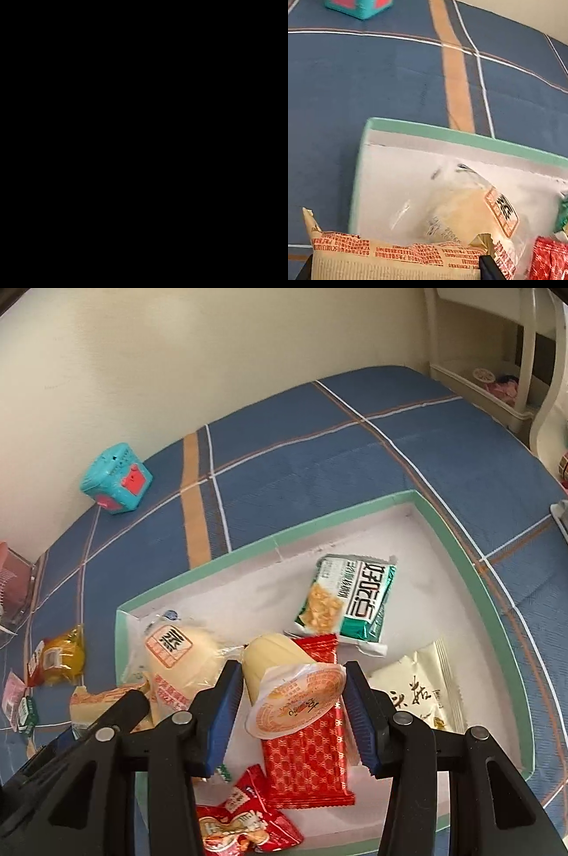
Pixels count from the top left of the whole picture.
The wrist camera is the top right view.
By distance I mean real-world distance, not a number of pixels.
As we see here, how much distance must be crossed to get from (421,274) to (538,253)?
0.392ft

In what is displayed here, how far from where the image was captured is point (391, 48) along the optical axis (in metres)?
0.267

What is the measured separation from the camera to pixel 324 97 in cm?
20.7

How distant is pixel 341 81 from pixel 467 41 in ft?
0.605

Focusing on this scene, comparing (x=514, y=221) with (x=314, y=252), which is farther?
(x=514, y=221)

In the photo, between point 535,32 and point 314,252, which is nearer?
point 314,252

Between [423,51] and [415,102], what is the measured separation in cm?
8.1

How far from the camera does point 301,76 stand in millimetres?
212

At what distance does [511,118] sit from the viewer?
26.7 cm

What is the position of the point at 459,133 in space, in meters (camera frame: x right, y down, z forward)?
(0.024, -0.005, 0.194)

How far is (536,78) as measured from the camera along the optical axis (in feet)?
1.097

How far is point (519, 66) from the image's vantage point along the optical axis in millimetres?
335

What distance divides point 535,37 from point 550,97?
0.178m

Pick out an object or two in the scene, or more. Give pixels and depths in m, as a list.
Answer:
- blue tabletop [324, 93]: 0.209 m

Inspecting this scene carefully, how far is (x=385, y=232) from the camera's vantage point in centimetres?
16.0

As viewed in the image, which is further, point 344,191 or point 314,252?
point 344,191

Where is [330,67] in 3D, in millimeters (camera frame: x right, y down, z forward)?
(-91, -73, 228)

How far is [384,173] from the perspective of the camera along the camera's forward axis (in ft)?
0.597
